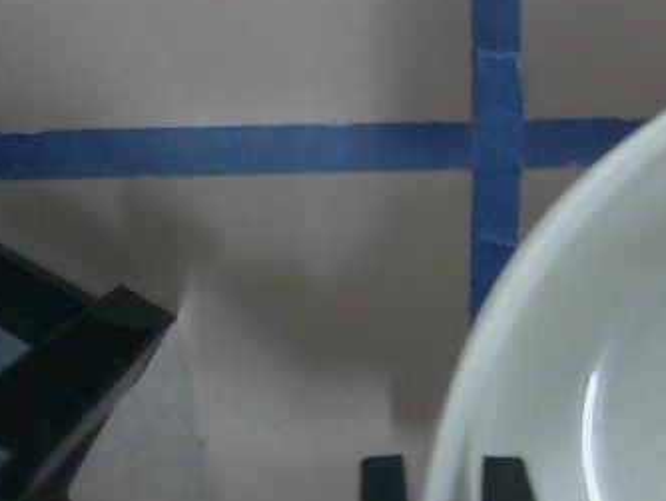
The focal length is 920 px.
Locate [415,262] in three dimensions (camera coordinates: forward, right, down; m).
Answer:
(0.190, 0.017, 0.002)

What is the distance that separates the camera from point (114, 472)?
0.655 ft

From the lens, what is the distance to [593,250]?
0.17m

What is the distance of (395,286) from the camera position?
0.19 meters

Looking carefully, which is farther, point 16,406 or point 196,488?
point 196,488

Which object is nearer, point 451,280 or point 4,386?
point 4,386

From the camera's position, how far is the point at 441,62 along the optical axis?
7.22 inches

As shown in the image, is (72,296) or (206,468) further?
(206,468)

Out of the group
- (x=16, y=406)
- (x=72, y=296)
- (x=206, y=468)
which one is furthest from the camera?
(x=206, y=468)

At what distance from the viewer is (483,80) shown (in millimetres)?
184

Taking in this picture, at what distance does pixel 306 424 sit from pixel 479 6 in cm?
9.3

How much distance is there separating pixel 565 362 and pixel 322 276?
0.05 m

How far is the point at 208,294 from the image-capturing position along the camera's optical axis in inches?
7.60

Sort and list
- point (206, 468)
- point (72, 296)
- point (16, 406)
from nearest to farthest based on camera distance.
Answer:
point (16, 406) < point (72, 296) < point (206, 468)

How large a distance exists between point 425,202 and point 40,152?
0.259ft

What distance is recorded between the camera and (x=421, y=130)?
18.6cm

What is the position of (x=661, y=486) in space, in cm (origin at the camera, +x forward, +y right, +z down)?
(18.9, 6.7, 4.8)

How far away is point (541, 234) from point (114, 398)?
8.1 cm

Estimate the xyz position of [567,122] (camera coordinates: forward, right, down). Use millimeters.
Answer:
(185, 48, -26)

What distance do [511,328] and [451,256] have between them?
0.074 feet

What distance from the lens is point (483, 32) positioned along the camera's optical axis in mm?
182

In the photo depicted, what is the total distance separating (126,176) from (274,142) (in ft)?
0.10

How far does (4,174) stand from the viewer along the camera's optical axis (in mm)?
191
